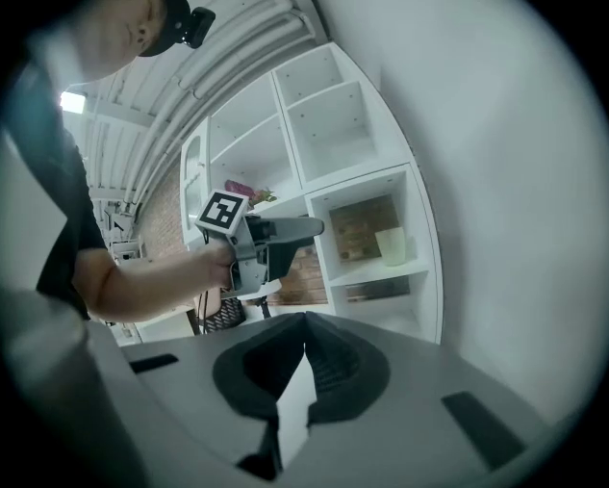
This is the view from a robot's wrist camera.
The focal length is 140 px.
Find the distance between the cup at x=391, y=245 and the camera. (Unit: cm)
34.8 cm
Find the distance between pixel x=428, y=230 and the camera. (Unit: cm)
27.5 cm
Find the distance between pixel x=265, y=149 and the camera. (Unit: cm)
57.1 cm
